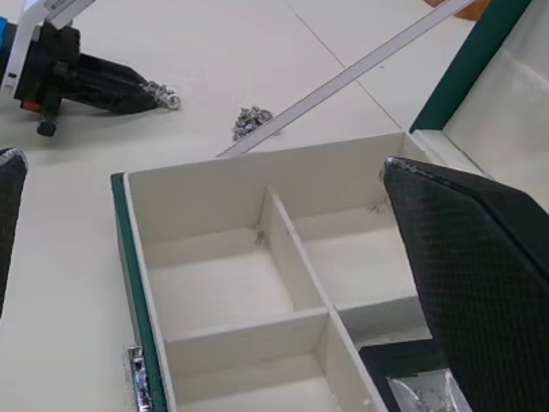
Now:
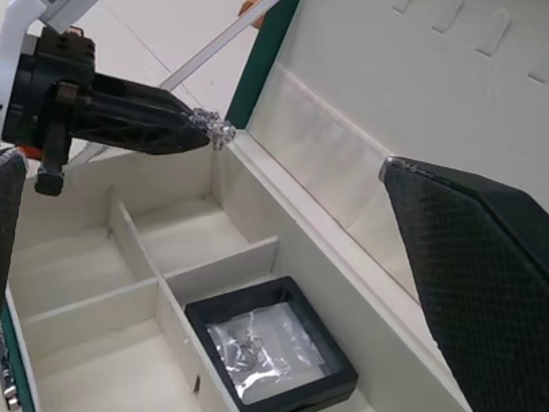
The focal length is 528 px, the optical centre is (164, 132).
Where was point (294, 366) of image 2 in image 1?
out of view
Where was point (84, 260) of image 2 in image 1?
[231, 266]
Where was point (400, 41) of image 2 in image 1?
out of view
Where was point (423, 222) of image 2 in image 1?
on the gripper
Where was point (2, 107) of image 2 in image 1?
moved
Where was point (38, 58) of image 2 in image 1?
moved
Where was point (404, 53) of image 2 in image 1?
out of view
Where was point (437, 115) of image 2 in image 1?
out of view
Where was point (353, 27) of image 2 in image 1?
out of view
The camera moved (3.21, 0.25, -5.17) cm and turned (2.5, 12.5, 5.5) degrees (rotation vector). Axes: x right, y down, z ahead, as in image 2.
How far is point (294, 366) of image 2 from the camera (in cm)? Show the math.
Match in image 1: out of view, so can't triangulate
Depth by eye ~ 27.3 cm
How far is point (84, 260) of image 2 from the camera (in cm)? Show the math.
Match in image 1: (231, 266)
Lens distortion: small
With the camera's turn undone = (231, 266) rotated by (-2.5, -12.5, -5.5) degrees = (129, 288)
Shift in x = 129 - 84 = 45 px
Pixels from centre = 129 - 164 = -35 px
Depth = (focal length * move right - pixels from centre * move ahead) / shift = (528 * 3.21 - (-35) * (-5.17)) / 45 = (1694.88 - 180.95) / 45 = 1513.93 / 45 = 33.6 cm
